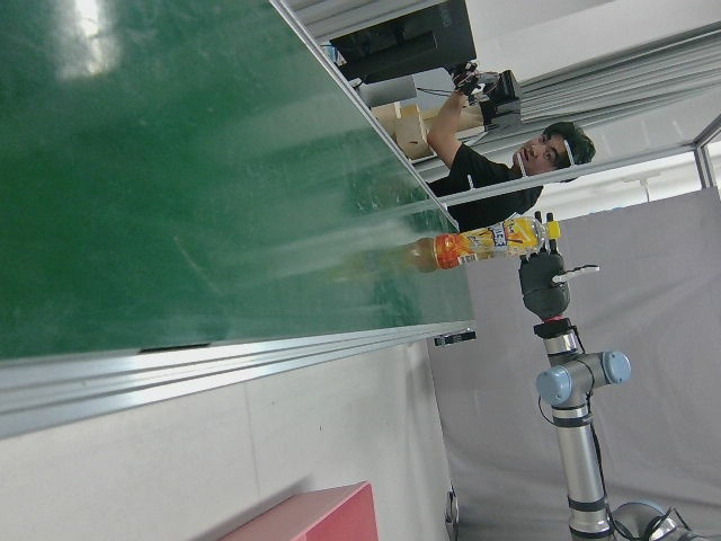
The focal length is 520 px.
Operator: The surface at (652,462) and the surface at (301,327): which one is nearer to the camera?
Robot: surface at (301,327)
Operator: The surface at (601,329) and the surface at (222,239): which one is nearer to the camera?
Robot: surface at (222,239)
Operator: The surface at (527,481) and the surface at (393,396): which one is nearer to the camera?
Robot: surface at (393,396)
